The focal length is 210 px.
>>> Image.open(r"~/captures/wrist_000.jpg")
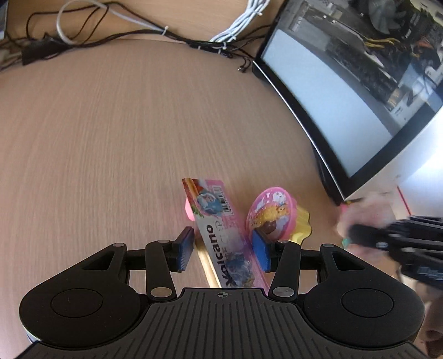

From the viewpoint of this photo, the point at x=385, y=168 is 17.2 centimetres away.
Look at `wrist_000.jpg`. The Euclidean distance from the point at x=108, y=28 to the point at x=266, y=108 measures 41.4 centimetres.
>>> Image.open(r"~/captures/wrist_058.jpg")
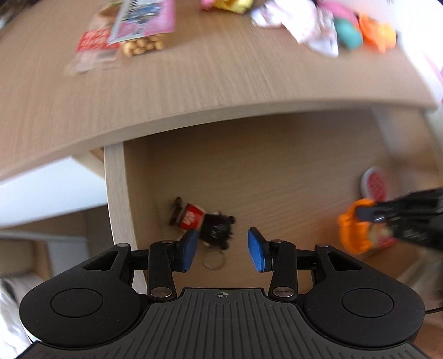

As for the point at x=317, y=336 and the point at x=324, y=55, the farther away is the point at x=324, y=55.
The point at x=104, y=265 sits 7.5 centimetres from the camera.
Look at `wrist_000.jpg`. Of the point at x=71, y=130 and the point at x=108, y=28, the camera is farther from the point at x=108, y=28.
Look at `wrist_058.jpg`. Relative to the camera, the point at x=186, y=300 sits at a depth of 5.7 centimetres.
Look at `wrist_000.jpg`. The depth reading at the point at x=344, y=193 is 21.8 centimetres.
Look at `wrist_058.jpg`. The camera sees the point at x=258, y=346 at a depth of 3.9 centimetres.
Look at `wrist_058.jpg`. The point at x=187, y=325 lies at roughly 4.6 centimetres from the camera.
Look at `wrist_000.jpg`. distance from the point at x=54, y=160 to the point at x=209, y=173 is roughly 17.1 centimetres
